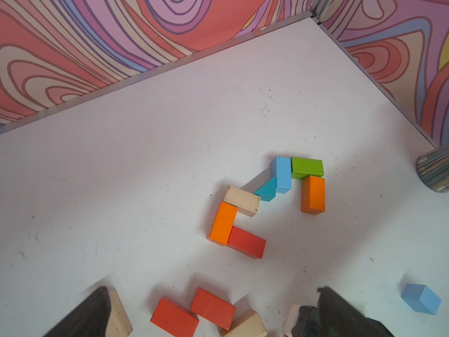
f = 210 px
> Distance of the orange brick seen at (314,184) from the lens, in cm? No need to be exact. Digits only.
37
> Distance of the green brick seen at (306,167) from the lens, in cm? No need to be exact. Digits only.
38
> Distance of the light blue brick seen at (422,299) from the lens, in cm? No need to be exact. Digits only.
33
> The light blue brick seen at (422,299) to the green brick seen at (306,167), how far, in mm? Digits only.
258
